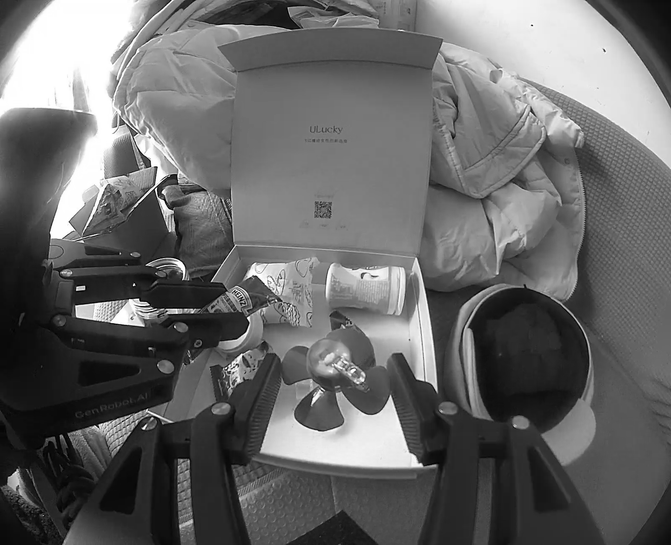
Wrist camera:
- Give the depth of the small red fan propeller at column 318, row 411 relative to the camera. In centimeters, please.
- 10.3 centimetres
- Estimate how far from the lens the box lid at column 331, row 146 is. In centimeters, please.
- 24.1 centimetres
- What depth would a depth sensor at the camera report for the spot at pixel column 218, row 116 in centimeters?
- 22.7 centimetres
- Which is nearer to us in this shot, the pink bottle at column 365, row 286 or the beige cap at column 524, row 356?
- the beige cap
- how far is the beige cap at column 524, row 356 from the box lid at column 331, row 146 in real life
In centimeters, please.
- 27.7 centimetres
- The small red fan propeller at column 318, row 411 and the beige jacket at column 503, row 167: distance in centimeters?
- 36.2 centimetres
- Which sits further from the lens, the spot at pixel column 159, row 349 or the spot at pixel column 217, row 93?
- the spot at pixel column 217, row 93
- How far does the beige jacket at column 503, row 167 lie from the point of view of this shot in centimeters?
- 26.5 centimetres
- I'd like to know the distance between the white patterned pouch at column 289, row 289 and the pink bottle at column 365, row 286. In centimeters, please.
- 7.8 centimetres
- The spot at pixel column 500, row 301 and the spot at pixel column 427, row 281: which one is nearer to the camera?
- the spot at pixel column 500, row 301
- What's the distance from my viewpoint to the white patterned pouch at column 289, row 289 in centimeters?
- 26.0 centimetres
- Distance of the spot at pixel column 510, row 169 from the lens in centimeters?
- 26.2 centimetres
